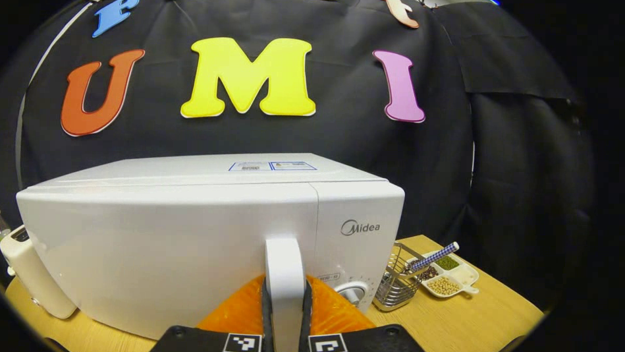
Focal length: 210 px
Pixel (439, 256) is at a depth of 22.9 centimeters.
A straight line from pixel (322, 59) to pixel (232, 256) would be 60.8 centimeters long.
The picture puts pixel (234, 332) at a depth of 6.3 centimeters.
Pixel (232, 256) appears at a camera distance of 11.3 centimeters.
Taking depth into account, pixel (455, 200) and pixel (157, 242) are 88.0 centimeters apart.
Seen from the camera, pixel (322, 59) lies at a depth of 52.5 centimeters.
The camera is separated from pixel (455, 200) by 68.1 centimeters.
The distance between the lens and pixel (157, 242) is 9.8 centimeters.
